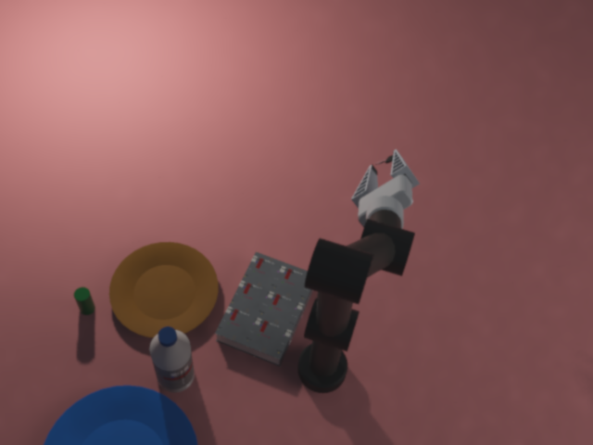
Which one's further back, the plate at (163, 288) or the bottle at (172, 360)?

plate

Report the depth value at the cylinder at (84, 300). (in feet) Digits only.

4.5

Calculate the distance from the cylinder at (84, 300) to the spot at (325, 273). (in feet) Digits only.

2.0

